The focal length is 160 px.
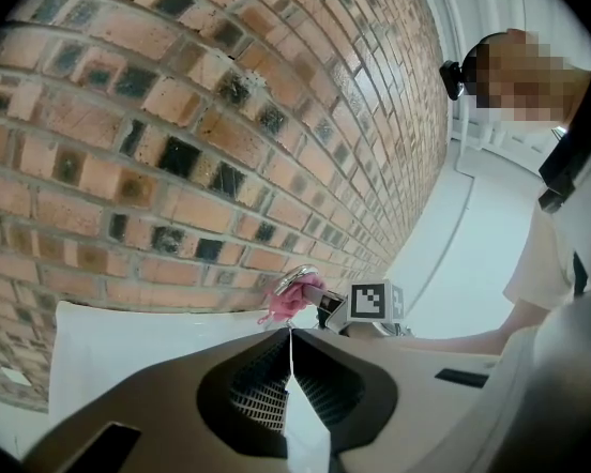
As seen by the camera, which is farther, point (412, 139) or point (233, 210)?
point (412, 139)

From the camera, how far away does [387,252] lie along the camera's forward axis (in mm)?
1060

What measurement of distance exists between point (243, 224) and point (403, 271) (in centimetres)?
158.5

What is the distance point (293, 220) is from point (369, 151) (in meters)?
0.305

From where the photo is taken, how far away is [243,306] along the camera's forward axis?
0.397 meters

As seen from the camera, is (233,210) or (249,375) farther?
(233,210)

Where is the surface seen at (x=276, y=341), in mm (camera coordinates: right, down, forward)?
(-11, 64, 85)

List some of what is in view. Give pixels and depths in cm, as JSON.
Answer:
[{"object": "cloth", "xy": [292, 299], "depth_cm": 34.6}, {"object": "faucet", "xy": [299, 273], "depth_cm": 32.2}]

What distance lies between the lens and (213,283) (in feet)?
0.999

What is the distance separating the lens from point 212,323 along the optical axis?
0.325 m

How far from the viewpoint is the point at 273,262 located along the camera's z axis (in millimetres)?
389

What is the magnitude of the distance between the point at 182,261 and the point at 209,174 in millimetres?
153

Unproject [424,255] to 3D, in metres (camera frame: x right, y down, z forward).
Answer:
(1.206, 0.160, 1.270)

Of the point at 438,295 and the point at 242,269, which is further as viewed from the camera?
the point at 438,295

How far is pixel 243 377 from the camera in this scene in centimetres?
5.5

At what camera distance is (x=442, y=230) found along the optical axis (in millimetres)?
1212

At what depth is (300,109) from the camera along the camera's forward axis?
244 millimetres

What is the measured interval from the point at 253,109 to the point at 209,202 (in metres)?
0.156
